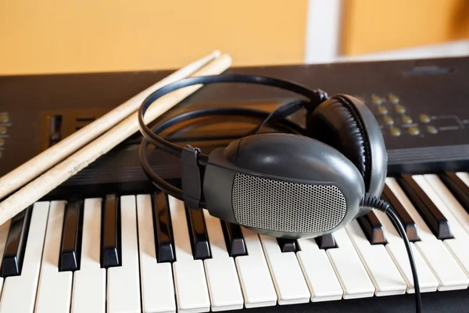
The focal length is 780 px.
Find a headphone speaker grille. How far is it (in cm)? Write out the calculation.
Location: (286, 205)
Opposite edges: (231, 198), (345, 211)
Size in the image = √((345 - 231)² + (211 - 198)²) = 115 px
Real size ≈ 8.0 cm
Depth = focal length · real size / size in the image = 780 · 8.0 / 115 = 54.3 cm
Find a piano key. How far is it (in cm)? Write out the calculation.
Location: (221, 270)
Opposite edges: (207, 210), (228, 309)
Size in the image = √((228 - 207)² + (309 - 210)²) = 101 px
Real size ≈ 7.3 cm
Depth = focal length · real size / size in the image = 780 · 7.3 / 101 = 56.4 cm
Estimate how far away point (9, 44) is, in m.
0.783
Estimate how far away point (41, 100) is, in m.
0.723
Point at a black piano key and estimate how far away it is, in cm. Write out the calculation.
Location: (110, 233)
Opposite edges: (110, 266), (112, 195)
Size in the image = √((112 - 110)² + (266 - 195)²) = 71 px
Real size ≈ 5.4 cm
Depth = focal length · real size / size in the image = 780 · 5.4 / 71 = 59.3 cm
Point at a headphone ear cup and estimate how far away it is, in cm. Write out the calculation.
Location: (352, 137)
Opposite edges: (324, 101), (384, 179)
Size in the image = √((384 - 324)² + (179 - 101)²) = 98 px
Real size ≈ 7.3 cm
Depth = focal length · real size / size in the image = 780 · 7.3 / 98 = 58.1 cm
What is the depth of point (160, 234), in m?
0.596
